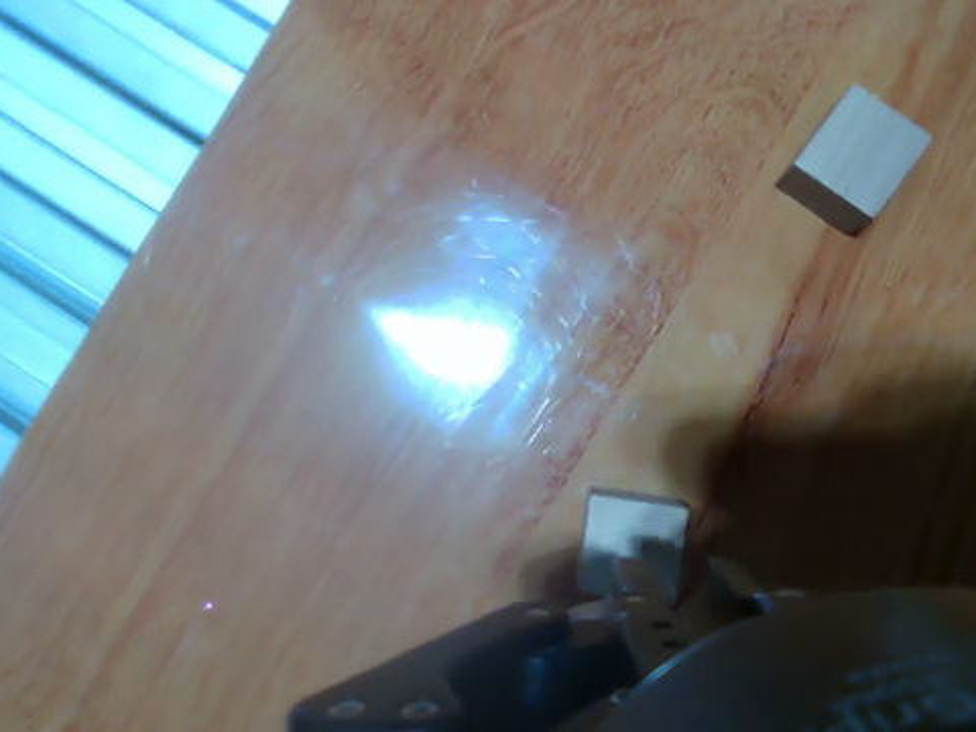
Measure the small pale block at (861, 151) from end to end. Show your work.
True size ≈ 3.9 cm
Edge pixels: (815, 215), (892, 110)
Size in pixels = √((892 - 815)² + (215 - 110)²) = 130 px
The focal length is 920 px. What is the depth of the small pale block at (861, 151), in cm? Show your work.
Distance = focal length × true size / size in pixels = 920 × 3.9 / 130 = 27.6 cm
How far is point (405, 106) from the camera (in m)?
0.31
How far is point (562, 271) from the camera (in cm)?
31.1
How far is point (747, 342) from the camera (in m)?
0.31
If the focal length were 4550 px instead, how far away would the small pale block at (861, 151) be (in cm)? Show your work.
Distance = focal length × true size / size in pixels = 4550 × 3.9 / 130 = 136.5 cm
